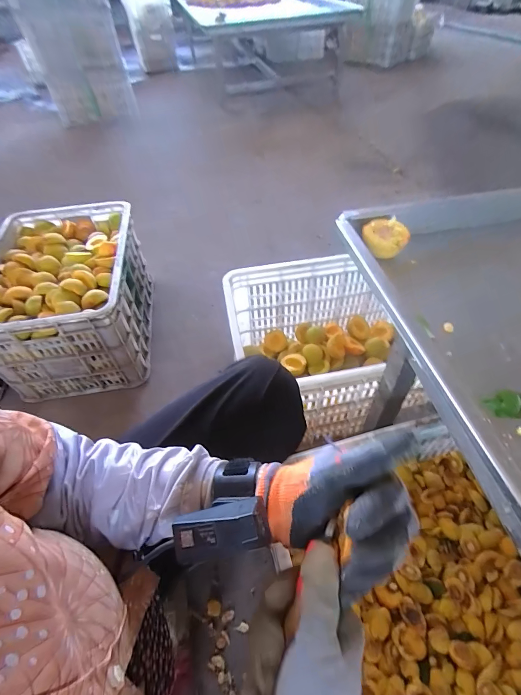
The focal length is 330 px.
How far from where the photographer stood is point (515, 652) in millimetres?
419

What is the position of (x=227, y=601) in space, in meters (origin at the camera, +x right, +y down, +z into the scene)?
(-0.061, 0.476, 0.586)

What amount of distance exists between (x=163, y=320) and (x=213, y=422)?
2.531 feet

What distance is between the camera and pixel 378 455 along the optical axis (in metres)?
0.229

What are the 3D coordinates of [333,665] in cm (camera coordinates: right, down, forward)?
(4.4, 19.0, 18.4)

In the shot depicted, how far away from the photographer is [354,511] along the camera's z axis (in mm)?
213

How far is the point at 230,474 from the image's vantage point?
27.1cm

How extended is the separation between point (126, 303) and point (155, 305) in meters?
0.303

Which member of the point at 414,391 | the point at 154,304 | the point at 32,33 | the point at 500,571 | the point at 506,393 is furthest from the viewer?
the point at 32,33

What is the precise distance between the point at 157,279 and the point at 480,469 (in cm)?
109.6

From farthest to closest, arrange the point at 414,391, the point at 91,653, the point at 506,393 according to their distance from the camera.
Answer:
the point at 414,391 > the point at 506,393 > the point at 91,653

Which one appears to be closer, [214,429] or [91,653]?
[91,653]

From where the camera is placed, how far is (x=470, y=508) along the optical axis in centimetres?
56.6

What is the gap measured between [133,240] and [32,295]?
367 mm

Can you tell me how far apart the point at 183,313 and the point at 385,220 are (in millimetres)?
733

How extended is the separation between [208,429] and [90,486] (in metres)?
0.166

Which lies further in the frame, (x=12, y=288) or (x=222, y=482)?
(x=12, y=288)

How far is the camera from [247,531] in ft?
0.696

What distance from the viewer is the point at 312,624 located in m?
0.199

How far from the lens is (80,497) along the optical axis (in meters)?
0.272

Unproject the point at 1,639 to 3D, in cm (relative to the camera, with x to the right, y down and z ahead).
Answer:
(-13.2, 14.9, 15.9)

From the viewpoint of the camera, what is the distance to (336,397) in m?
0.635

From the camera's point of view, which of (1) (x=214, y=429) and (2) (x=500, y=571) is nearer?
(1) (x=214, y=429)
